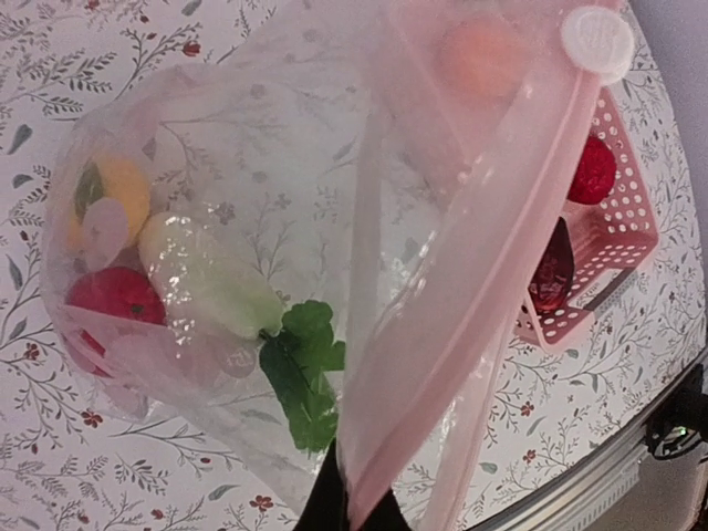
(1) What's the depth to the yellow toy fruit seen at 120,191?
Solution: around 23.6 centimetres
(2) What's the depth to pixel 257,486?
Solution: around 27.8 centimetres
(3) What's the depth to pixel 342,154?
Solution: around 29.9 centimetres
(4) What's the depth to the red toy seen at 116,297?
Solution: around 22.6 centimetres
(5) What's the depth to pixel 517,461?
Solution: around 34.5 centimetres
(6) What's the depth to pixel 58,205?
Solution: around 23.8 centimetres
